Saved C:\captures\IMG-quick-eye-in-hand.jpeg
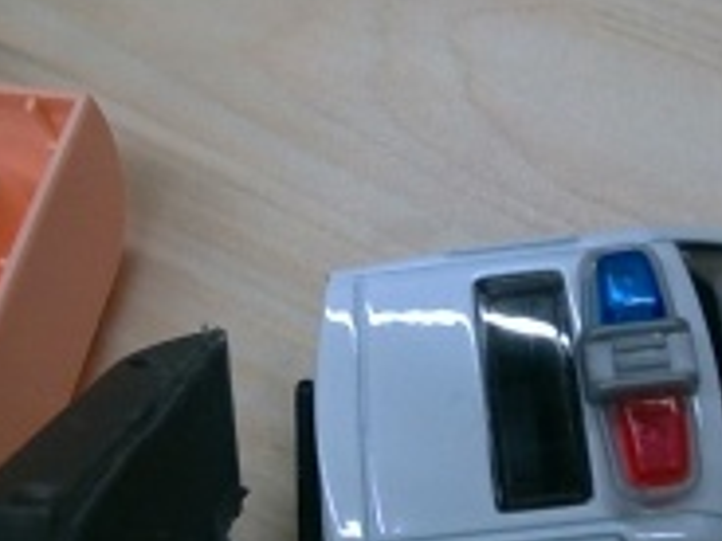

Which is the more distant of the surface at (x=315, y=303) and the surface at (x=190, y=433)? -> the surface at (x=315, y=303)
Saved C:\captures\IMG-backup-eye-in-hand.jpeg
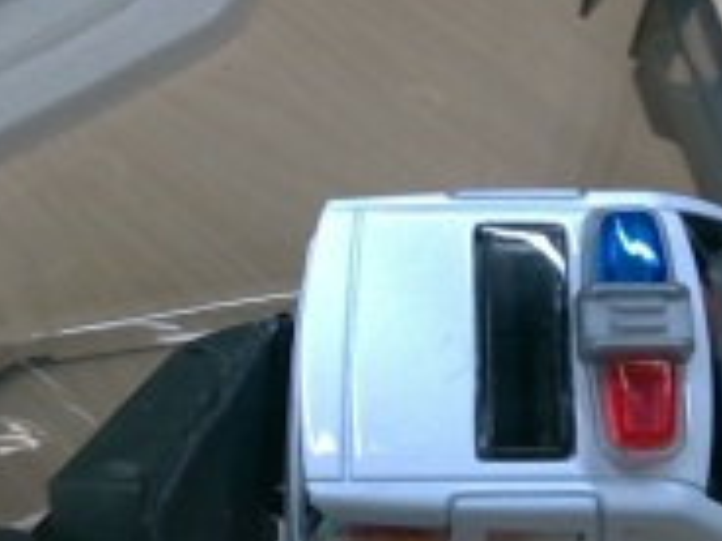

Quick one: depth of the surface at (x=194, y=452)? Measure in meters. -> roughly 0.073 m
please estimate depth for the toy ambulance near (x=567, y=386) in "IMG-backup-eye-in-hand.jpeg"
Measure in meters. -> roughly 0.081 m
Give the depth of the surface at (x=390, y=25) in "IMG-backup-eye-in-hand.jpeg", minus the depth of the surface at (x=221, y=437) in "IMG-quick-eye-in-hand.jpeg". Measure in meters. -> 0.130 m
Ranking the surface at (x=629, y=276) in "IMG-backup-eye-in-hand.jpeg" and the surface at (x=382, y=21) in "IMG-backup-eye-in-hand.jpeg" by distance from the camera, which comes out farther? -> the surface at (x=382, y=21) in "IMG-backup-eye-in-hand.jpeg"
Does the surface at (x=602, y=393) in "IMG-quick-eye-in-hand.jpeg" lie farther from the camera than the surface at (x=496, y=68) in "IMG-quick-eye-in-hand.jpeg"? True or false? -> false
